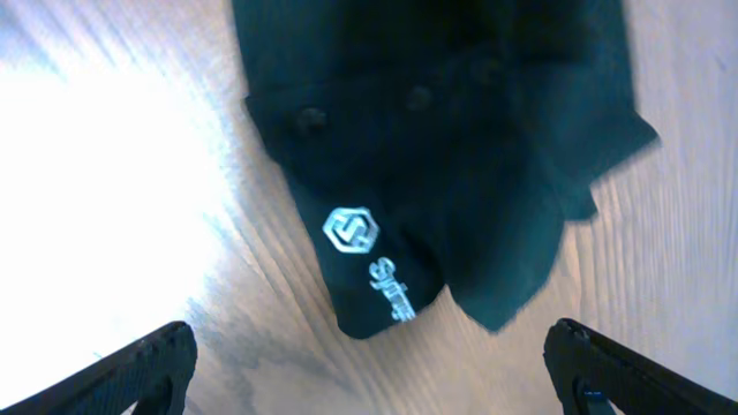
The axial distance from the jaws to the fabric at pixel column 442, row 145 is 10.3 cm.
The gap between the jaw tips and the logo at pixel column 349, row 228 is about 8.3 cm.
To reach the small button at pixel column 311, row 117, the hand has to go left.
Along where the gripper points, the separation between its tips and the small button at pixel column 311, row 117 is 9.7 cm.
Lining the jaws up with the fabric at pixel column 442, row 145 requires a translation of 3.4 cm right and 2.0 cm up.
